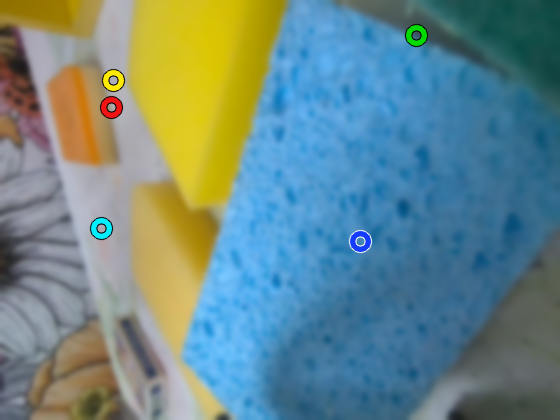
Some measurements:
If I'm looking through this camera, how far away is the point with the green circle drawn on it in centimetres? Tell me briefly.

Close to 8.0 cm.

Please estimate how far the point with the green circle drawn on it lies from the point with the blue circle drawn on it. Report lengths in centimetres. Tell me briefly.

They're about 5.0 cm apart.

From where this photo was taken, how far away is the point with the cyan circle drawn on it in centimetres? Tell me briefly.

Looks like 41.3 cm.

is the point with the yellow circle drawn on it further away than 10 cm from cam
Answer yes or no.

Yes

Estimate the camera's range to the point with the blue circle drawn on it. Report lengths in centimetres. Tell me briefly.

Looks like 7.4 cm.

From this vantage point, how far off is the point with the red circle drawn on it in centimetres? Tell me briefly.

Estimated at 29.1 cm.

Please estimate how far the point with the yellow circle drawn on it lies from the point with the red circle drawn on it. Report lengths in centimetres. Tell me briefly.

Looks like 2.5 cm.

